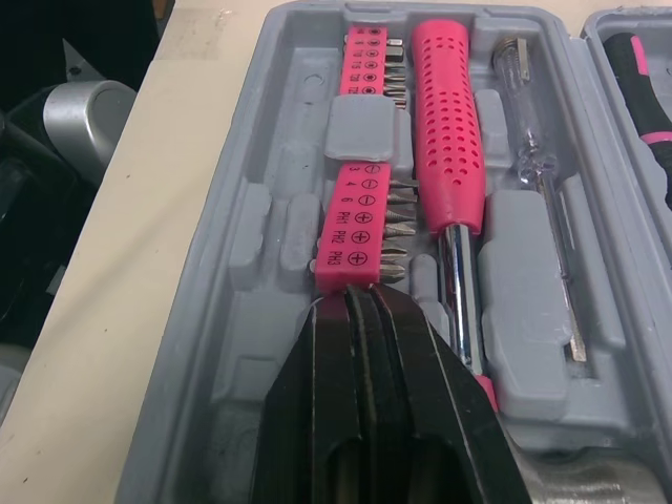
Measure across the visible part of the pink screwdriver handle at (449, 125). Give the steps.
Physical span ≈ 2.1 cm
Opposite edges: (415, 127), (478, 125)
Apparent span = √((478 − 415)² + (127 − 125)²) = 63 px
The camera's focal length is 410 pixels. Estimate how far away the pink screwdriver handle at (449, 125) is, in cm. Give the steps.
Depth = focal length × physical span ÷ apparent span = 410 × 2.1 ÷ 63 = 13.7 cm
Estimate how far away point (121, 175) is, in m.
0.154
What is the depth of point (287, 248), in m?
0.116
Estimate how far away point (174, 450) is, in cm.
8.7
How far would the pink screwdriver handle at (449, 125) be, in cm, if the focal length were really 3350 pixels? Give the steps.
Depth = focal length × physical span ÷ apparent span = 3350 × 2.1 ÷ 63 = 111.7 cm
